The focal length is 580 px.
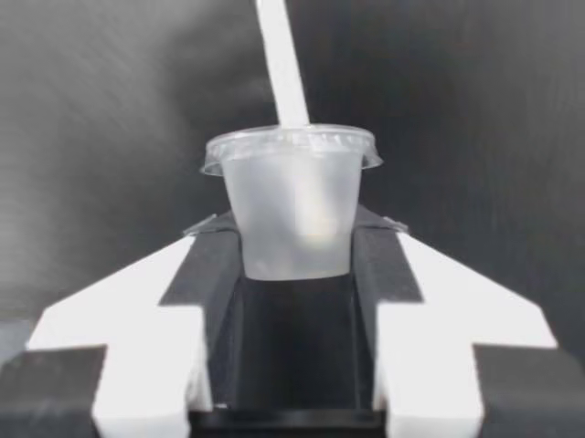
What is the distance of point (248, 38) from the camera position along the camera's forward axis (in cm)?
20.4

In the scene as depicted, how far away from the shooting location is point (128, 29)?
0.22m

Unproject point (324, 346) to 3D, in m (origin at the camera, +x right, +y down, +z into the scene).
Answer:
(0.010, 0.034, 0.167)

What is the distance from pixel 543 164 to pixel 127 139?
0.446 feet

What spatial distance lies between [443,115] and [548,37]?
0.04 m

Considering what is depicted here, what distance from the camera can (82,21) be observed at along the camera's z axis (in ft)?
0.73

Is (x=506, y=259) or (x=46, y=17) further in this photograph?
(x=46, y=17)

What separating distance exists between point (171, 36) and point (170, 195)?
62 mm

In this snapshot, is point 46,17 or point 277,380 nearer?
point 277,380

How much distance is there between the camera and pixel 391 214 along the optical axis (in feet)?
0.58

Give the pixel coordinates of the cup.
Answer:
(297,195)

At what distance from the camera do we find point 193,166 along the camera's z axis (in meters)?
0.20

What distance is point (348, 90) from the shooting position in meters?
0.19

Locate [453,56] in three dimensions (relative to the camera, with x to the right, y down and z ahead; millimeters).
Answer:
(53, -56, 188)

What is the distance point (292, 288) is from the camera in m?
0.17

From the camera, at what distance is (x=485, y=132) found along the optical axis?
0.586 feet
